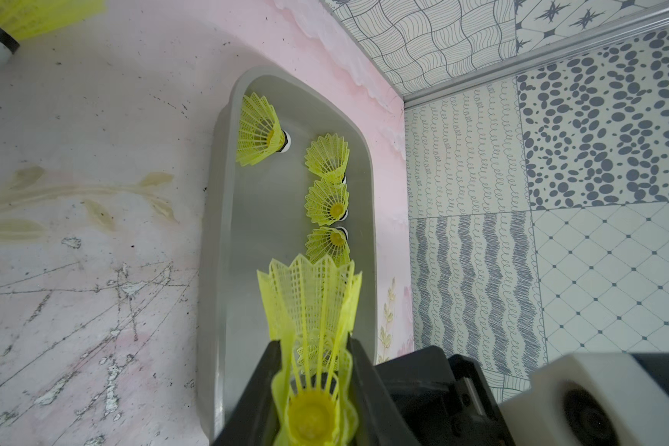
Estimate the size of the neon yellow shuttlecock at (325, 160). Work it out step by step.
True size ≈ 6.2 cm
Edges: (320, 177), (335, 133)
Size in the image = sqrt((335 - 320)^2 + (177 - 133)^2) = 46 px
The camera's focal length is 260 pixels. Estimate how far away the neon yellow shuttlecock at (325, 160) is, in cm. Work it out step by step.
Depth = focal length * true size / size in the image = 260 * 6.2 / 46 = 35.0 cm
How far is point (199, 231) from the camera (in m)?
0.24
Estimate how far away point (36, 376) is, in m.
0.16
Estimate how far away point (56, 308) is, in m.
0.17
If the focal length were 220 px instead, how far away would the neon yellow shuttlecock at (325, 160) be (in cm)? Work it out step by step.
Depth = focal length * true size / size in the image = 220 * 6.2 / 46 = 29.7 cm
